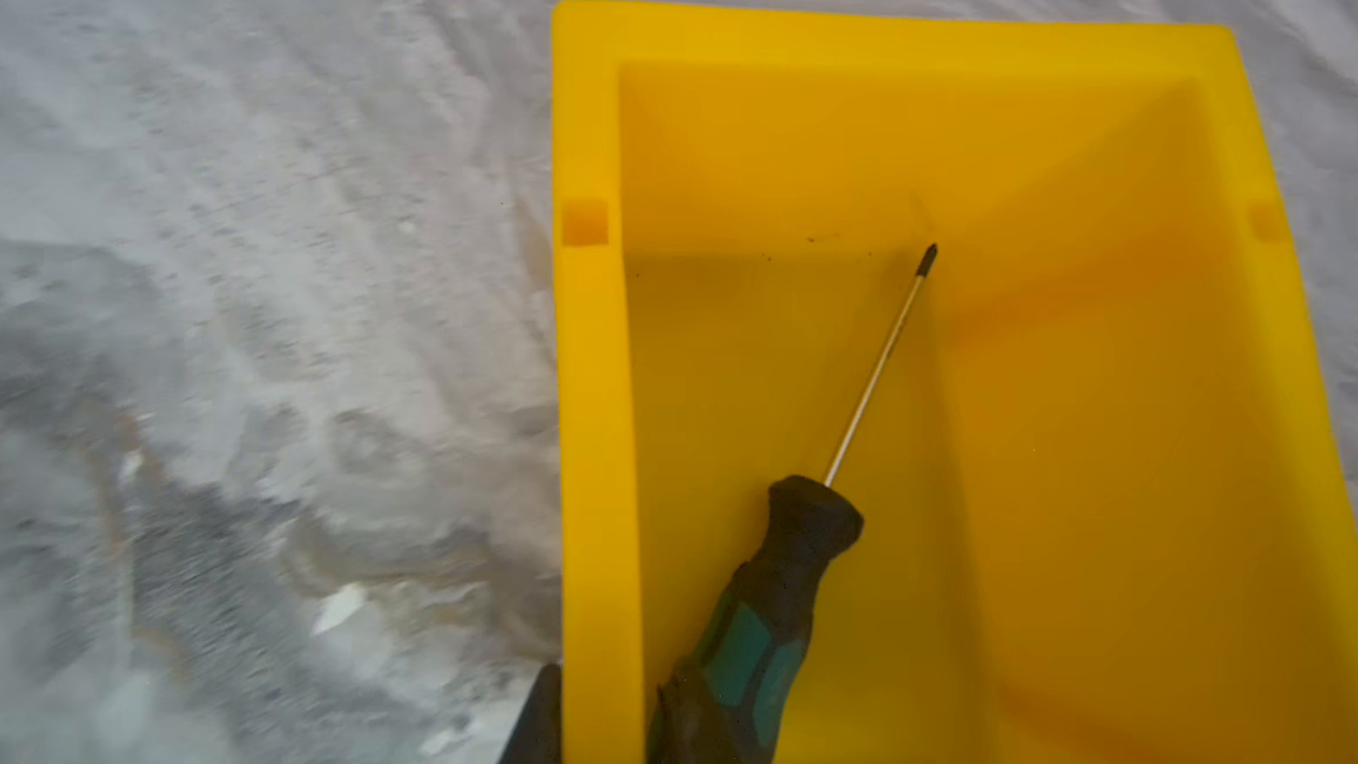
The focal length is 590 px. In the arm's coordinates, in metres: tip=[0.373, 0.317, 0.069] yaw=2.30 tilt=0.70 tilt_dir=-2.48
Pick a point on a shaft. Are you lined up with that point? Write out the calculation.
Shaft: pixel (928, 258)
Going straight down, the gripper lands at: (616, 693)
Offset right in the picture ≈ 0.084 m
Offset up in the picture ≈ 0.087 m
Picture right, in the arm's axes = (cos(yaw), sin(yaw)) = (cos(2.30), sin(2.30)) = (-0.666, 0.746)
Picture up, in the arm's axes = (-sin(yaw), cos(yaw)) = (-0.746, -0.666)
Move = offset right × picture right + offset up × picture up = 0.084 × (-0.666, 0.746) + 0.087 × (-0.746, -0.666) = (-0.121, 0.005) m
Target = tip + move = (0.373, 0.317) + (-0.121, 0.005) = (0.252, 0.322) m
Distance to move = √((-0.121)² + 0.005²) = 0.121 m
Lined up (within 0.02 m)? 0.121 ≥ 0.02, so no
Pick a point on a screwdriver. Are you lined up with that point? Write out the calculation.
Screwdriver: pixel (753, 646)
Going straight down, the gripper lands at: (616, 693)
Offset right in the picture ≈ 0.028 m
Offset up in the picture ≈ 0.002 m
Picture right, in the arm's axes = (cos(yaw), sin(yaw)) = (cos(2.30), sin(2.30)) = (-0.666, 0.746)
Picture up, in the arm's axes = (-sin(yaw), cos(yaw)) = (-0.746, -0.666)
Move = offset right × picture right + offset up × picture up = 0.028 × (-0.666, 0.746) + 0.002 × (-0.746, -0.666) = (-0.020, 0.020) m
Target = tip + move = (0.373, 0.317) + (-0.020, 0.020) = (0.353, 0.337) m
Distance to move = √((-0.020)² + 0.020²) = 0.028 m
Lined up (within 0.02 m)? 0.028 ≥ 0.02, so no
